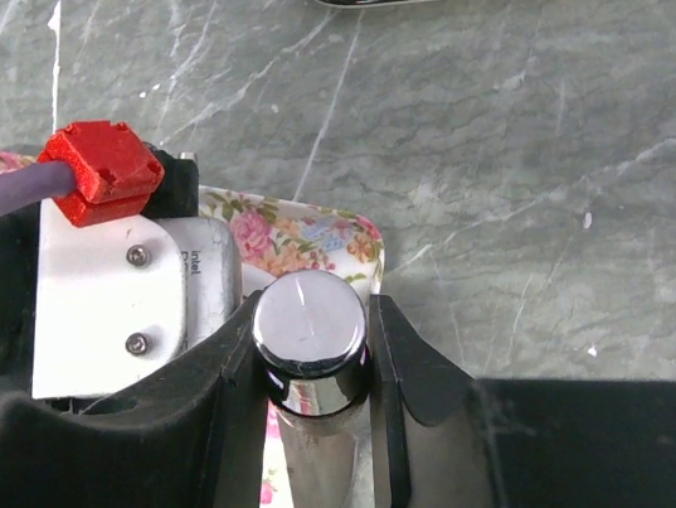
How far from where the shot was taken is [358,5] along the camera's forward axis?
30.1 centimetres

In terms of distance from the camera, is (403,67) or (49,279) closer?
(49,279)

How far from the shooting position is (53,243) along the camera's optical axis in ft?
0.414

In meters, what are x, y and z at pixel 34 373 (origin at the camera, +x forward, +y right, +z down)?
(0.122, -0.067, 0.026)

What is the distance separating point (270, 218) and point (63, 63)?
7.41 inches

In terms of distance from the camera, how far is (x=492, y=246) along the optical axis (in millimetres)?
294

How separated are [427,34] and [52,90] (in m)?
0.256

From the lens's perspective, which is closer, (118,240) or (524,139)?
(118,240)

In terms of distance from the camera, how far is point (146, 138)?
1.153 ft

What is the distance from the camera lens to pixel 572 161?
0.284 m

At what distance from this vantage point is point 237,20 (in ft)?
1.102

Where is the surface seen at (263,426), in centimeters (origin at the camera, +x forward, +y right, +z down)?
(12.3, -1.6, 3.8)

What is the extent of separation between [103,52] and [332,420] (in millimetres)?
331

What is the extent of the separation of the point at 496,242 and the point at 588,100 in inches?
3.49

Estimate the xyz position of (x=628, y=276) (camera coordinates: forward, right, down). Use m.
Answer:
(0.276, 0.149, 0.012)

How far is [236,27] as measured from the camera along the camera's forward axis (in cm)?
33.6

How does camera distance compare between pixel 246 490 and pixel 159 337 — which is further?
pixel 159 337

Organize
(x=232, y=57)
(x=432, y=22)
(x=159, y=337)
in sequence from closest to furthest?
1. (x=159, y=337)
2. (x=432, y=22)
3. (x=232, y=57)

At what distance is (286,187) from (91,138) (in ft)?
0.696

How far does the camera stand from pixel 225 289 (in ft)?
0.433

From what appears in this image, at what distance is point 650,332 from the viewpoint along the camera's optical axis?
0.273 m

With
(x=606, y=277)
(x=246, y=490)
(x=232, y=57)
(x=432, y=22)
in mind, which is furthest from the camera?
(x=232, y=57)

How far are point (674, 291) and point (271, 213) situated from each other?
21.8 centimetres
